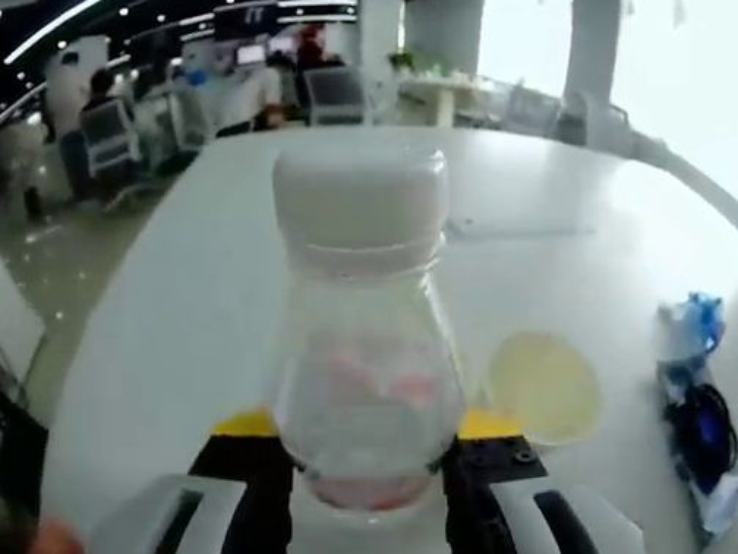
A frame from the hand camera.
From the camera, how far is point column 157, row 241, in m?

Maybe 0.357 m.

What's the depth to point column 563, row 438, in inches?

Approximately 4.4 in.

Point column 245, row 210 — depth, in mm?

Its depth is about 419 mm.

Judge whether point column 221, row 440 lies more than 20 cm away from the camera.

No.

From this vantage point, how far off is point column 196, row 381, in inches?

Roughly 8.2 in.

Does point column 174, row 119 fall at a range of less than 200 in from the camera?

Yes.

